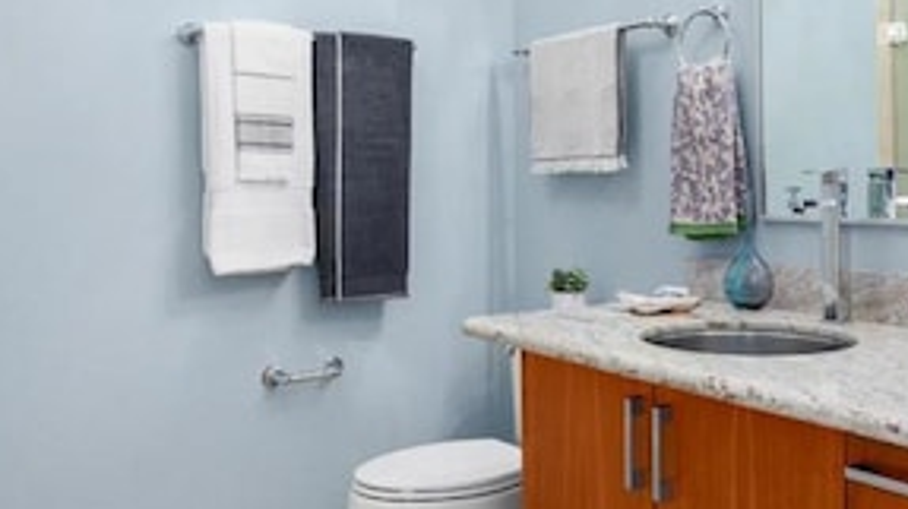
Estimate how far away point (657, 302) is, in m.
2.205
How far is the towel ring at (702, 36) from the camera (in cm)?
239.6
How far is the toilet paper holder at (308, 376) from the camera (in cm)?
268.2
